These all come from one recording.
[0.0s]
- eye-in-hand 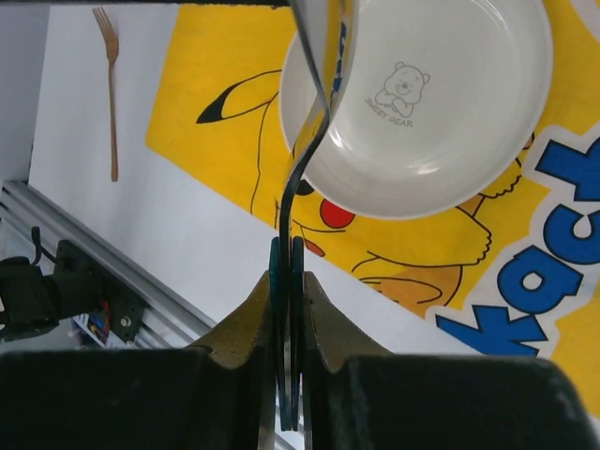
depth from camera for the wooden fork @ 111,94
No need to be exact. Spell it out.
Forty-eight centimetres
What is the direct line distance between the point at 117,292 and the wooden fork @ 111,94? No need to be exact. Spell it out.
Twenty-six centimetres
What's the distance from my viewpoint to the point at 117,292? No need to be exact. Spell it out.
Fifty centimetres
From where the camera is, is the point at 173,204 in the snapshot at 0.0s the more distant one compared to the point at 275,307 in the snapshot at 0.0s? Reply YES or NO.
YES
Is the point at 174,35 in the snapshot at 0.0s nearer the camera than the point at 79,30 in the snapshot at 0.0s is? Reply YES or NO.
YES
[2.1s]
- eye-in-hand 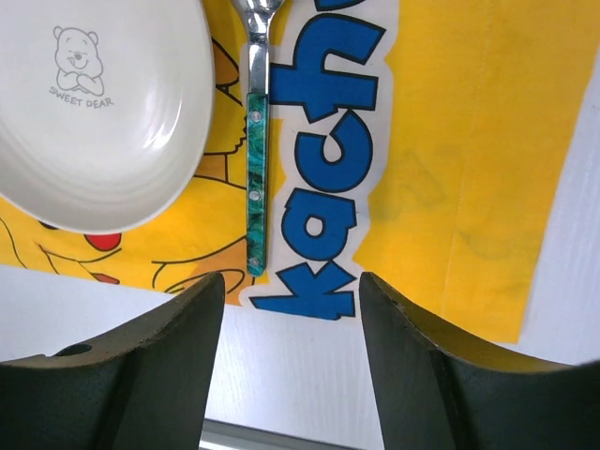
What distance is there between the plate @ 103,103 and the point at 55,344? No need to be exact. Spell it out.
Twenty-four centimetres
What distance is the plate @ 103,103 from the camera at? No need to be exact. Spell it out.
Twenty-three centimetres
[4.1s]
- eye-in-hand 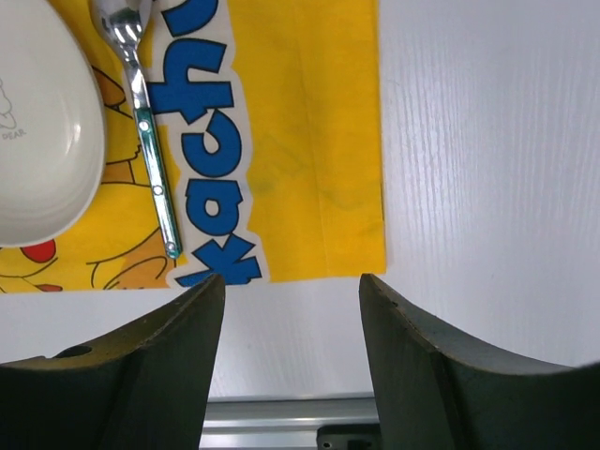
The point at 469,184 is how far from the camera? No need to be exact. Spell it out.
Twenty-five centimetres
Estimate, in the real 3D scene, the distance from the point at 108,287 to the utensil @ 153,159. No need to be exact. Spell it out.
Thirteen centimetres
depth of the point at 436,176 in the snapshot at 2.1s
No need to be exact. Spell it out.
Twenty centimetres
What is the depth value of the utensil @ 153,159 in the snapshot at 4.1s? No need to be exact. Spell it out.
Twenty-six centimetres
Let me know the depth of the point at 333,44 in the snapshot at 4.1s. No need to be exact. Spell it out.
Twenty-three centimetres
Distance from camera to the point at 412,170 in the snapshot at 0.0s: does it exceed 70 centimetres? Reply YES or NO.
NO
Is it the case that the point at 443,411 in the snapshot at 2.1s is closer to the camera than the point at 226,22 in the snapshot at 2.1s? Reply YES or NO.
YES
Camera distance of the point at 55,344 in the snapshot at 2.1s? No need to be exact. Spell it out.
Thirty-four centimetres
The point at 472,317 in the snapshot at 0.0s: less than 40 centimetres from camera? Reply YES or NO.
YES
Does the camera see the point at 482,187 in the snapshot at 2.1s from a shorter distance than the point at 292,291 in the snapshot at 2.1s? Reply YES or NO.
YES
